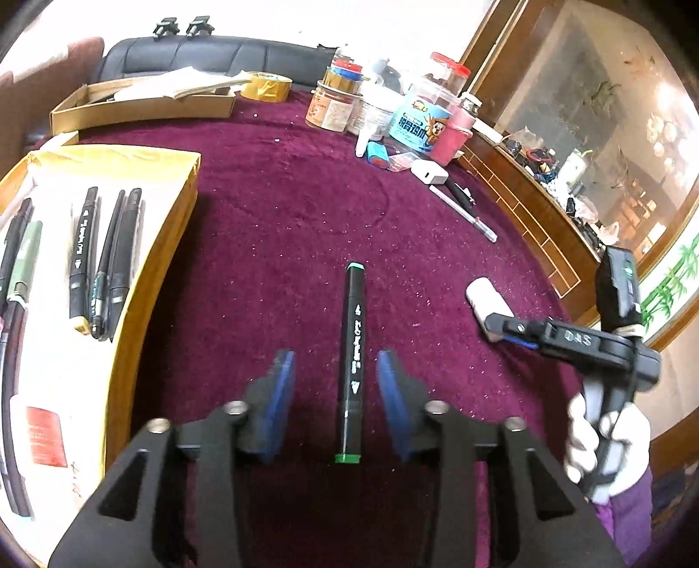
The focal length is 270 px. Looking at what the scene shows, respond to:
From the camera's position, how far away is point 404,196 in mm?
358

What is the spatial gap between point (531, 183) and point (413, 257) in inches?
37.74

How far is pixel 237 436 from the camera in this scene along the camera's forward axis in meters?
0.07

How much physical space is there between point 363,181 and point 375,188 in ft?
0.06

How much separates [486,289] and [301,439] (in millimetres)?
226

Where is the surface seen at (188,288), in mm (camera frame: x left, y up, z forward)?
(99, -1, 161)

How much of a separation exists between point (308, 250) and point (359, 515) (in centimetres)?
19.8

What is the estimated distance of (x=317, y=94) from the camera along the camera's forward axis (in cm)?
37.1

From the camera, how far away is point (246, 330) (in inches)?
6.32

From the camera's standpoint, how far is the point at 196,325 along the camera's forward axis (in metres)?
0.15

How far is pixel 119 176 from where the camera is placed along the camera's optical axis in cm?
17.5

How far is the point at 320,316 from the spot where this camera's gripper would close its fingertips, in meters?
0.06

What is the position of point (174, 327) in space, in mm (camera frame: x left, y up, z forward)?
(98, -24, 142)

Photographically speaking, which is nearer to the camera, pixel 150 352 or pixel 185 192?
pixel 150 352

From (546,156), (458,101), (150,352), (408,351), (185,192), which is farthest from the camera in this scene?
(546,156)

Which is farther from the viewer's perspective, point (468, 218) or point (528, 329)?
point (468, 218)

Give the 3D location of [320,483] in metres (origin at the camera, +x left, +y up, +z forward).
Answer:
(0.009, -0.106, 0.118)

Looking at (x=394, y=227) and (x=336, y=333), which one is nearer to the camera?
(x=336, y=333)

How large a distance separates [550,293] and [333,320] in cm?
38.9

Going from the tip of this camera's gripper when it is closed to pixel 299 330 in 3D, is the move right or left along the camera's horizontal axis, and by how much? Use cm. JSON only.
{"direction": "left", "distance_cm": 2.4}

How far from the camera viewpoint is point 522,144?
95.7cm

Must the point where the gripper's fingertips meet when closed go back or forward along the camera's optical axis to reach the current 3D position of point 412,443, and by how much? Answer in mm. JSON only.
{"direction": "back", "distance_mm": 64}

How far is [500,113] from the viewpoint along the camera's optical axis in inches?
44.85

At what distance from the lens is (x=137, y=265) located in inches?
5.74

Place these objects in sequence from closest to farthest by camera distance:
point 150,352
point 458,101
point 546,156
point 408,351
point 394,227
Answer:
point 150,352 < point 408,351 < point 394,227 < point 458,101 < point 546,156

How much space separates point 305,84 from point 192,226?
141.9 cm

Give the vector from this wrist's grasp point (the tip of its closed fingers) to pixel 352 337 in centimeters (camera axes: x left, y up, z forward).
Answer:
(-1.0, 0.3, 3.9)
